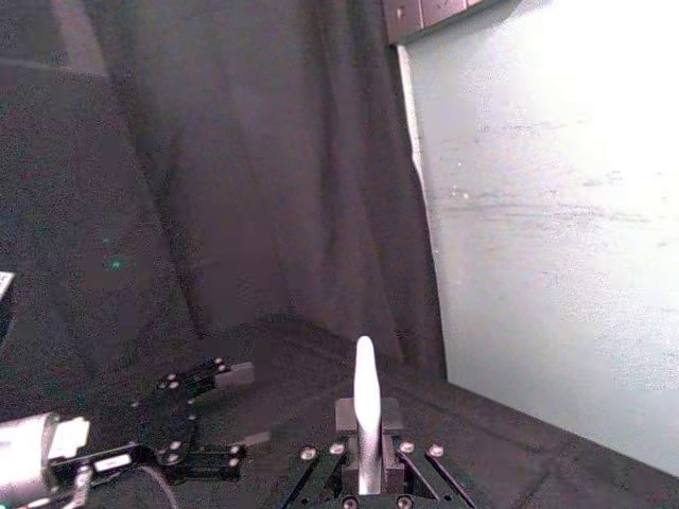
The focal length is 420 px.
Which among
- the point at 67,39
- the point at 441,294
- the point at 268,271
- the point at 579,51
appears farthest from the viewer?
the point at 441,294

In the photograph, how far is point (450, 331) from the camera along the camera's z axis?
901 millimetres

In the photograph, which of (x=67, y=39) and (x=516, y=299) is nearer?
(x=67, y=39)

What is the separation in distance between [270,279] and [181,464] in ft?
1.835

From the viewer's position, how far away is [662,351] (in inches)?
23.14

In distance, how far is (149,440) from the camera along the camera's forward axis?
0.992 feet

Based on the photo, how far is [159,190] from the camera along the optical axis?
0.714 m

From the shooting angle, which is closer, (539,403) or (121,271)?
(121,271)

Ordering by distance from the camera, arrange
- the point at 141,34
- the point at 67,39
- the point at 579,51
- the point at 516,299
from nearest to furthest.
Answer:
the point at 579,51, the point at 67,39, the point at 141,34, the point at 516,299

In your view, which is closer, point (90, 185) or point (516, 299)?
point (90, 185)

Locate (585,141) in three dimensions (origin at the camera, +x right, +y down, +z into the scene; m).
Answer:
(0.352, -0.162, 0.592)

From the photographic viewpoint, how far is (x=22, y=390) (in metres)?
0.659

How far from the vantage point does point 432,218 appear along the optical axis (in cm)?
85.9

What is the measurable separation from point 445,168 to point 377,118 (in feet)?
0.530

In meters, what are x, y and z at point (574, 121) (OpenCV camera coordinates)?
(0.339, -0.193, 0.596)

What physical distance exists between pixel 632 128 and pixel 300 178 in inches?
20.89

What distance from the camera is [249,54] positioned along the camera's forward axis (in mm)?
728

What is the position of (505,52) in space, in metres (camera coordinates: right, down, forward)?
(0.259, -0.316, 0.645)

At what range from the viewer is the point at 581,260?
642 mm

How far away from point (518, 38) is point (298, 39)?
0.371 meters

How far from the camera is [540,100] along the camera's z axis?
0.624 meters

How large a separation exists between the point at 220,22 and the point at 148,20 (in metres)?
0.113

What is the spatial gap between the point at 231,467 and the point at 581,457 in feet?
0.970
